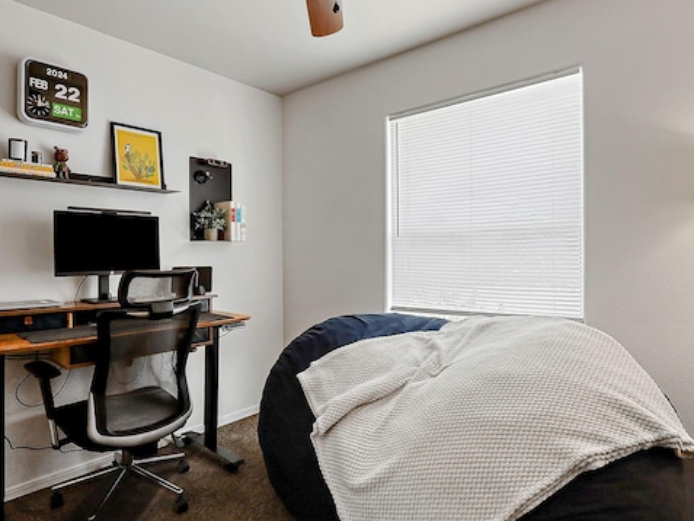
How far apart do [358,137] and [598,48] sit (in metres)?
1.55

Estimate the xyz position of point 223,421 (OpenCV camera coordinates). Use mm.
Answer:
(-937, 1208, 3352)

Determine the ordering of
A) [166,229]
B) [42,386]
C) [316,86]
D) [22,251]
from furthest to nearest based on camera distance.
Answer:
[316,86], [166,229], [22,251], [42,386]

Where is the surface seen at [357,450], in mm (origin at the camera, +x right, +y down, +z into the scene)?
(30, 646, 1550)

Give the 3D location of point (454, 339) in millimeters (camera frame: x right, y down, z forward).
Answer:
(447, 334, 1942)

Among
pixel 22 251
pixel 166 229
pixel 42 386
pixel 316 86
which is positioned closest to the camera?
pixel 42 386

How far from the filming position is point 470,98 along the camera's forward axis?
2851 millimetres

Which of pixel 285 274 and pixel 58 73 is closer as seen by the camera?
pixel 58 73

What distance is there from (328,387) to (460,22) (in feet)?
7.37

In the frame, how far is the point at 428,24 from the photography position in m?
2.73

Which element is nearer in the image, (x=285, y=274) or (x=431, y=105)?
(x=431, y=105)

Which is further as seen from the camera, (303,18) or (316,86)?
(316,86)

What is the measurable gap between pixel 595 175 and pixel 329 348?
63.7 inches

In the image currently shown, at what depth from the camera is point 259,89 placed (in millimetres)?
3670

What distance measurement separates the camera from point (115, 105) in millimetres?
2722

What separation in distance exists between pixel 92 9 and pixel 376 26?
1.62 metres

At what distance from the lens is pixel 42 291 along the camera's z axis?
2.40 meters

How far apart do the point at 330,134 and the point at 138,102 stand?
4.59 ft

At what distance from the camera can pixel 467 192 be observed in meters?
2.92

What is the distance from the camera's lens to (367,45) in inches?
117

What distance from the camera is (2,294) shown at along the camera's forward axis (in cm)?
225

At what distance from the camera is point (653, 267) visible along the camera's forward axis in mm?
2233

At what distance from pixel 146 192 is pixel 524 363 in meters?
2.48
